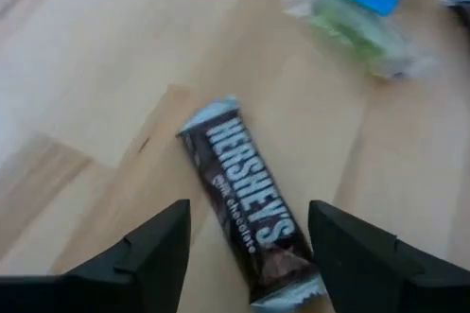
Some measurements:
Reaching the dark brown candy bar seen at (263, 233) means the fingers travel 0.4cm right, 0.7cm down and 0.1cm back.
